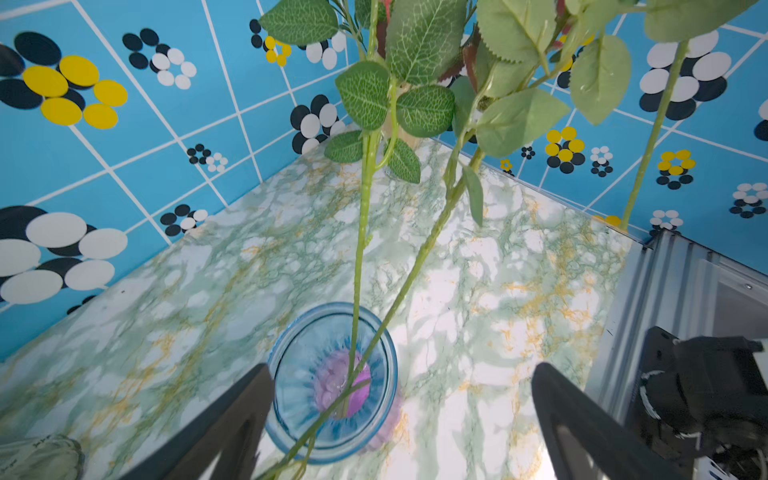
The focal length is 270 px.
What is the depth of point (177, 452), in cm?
6.3
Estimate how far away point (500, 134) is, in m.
0.132
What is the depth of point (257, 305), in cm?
45.9
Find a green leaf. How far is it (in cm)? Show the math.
Position in the image: (364, 82)
Edge pixels: (343, 104), (388, 87)
Apparent size = sqrt((388 - 343)^2 + (104 - 87)^2) = 48 px
True size ≈ 2.5 cm
Distance from the camera = focal length * true size / apparent size = 270 * 2.5 / 48 = 14.1 cm
